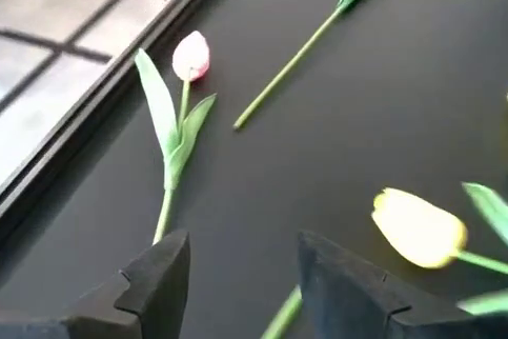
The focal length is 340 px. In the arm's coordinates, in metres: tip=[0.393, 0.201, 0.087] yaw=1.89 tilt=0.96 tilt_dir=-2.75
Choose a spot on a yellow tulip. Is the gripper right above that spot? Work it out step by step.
Yellow tulip: at (422, 228)
Going straight down, the gripper lands at: (255, 320)
Error right in the image: about 0.091 m
Error up in the image: about 0.036 m
Image right, in the arm's axes = (cos(yaw), sin(yaw)) = (cos(1.89), sin(1.89)) = (-0.314, 0.949)
Image up, in the arm's axes = (-sin(yaw), cos(yaw)) = (-0.949, -0.314)
Move = error right * image right + error up * image up = 0.091 * (-0.314, 0.949) + 0.036 * (-0.949, -0.314) = (-0.063, 0.075) m
New position = tip + move = (0.393, 0.201) + (-0.063, 0.075) = (0.330, 0.276) m
Distance to move = sqrt((-0.063)^2 + 0.075^2) = 0.098 m
Lined up (within 0.02 m)? 0.098 >= 0.02, so no
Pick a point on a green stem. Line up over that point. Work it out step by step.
Green stem: at (476, 259)
Going straight down, the gripper lands at: (255, 320)
Error right in the image: about 0.122 m
Error up in the image: about 0.025 m
Image right, in the arm's axes = (cos(yaw), sin(yaw)) = (cos(1.89), sin(1.89)) = (-0.314, 0.949)
Image up, in the arm's axes = (-sin(yaw), cos(yaw)) = (-0.949, -0.314)
Move = error right * image right + error up * image up = 0.122 * (-0.314, 0.949) + 0.025 * (-0.949, -0.314) = (-0.062, 0.108) m
New position = tip + move = (0.393, 0.201) + (-0.062, 0.108) = (0.331, 0.309) m
Distance to move = sqrt((-0.062)^2 + 0.108^2) = 0.125 m
Lined up to begin with (within 0.02 m)? 0.125 >= 0.02, so no
